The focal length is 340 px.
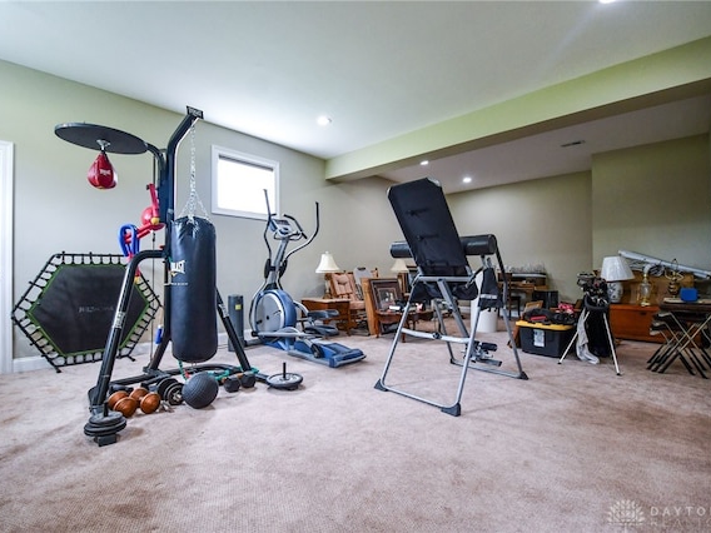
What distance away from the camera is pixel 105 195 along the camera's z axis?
148 inches

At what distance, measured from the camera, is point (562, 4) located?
2.65 metres

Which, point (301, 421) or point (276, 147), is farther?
point (276, 147)

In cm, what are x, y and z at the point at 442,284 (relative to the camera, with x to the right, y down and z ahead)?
(66, 14, 263)

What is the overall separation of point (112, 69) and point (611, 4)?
14.7 ft

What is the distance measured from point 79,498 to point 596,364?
4288 mm

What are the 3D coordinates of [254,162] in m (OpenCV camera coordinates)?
(-1.56, -1.60, 5.14)

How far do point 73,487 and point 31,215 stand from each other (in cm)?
315

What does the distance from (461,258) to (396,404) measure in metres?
1.14

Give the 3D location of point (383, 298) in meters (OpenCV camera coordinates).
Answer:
(0.45, 0.52, 5.55)

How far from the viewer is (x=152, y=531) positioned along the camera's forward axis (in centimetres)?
119

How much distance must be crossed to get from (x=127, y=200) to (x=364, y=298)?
11.2 ft

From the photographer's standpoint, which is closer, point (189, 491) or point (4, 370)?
point (189, 491)

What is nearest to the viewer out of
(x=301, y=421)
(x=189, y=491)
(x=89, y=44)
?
(x=189, y=491)

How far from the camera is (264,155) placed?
5.27 meters

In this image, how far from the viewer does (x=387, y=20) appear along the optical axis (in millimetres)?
2797

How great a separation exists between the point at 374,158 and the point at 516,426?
4.43 meters

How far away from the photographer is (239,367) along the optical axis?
125 inches

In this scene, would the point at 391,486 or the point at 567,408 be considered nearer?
the point at 391,486

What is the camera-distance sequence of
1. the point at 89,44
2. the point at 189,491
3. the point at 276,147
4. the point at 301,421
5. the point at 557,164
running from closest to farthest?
1. the point at 189,491
2. the point at 301,421
3. the point at 89,44
4. the point at 276,147
5. the point at 557,164

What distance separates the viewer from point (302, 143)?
5394 millimetres

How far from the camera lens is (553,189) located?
752cm

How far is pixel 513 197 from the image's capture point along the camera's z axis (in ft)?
26.5
